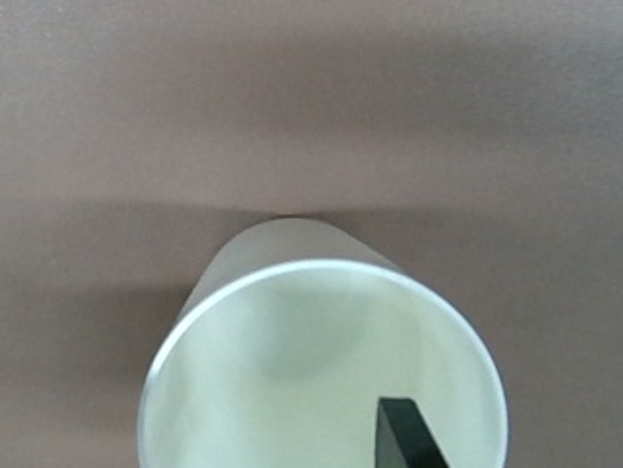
<question>Ranking point column 592, row 323 and point column 10, row 22 by distance from the camera, which comes out farther?</question>
<answer>It's point column 592, row 323.</answer>
<question>Depth of point column 425, row 140 from the viewer? In cm, please.</question>
<answer>Looks like 23.7 cm.</answer>
<question>depth from camera for point column 295, row 335
In cm, please.</question>
<answer>Point column 295, row 335 sits about 24.3 cm away.</answer>
<question>What's the distance from my viewpoint to point column 12, row 354? In cm, please.</question>
<answer>Somewhere near 23.7 cm.</answer>
<question>Point column 517, row 272: how much farther than point column 435, row 317? In cm, please.</question>
<answer>Approximately 7.2 cm.</answer>
<question>Point column 10, row 22 to point column 12, row 354, how far? In cm, please.</question>
<answer>That's roughly 10.4 cm.</answer>
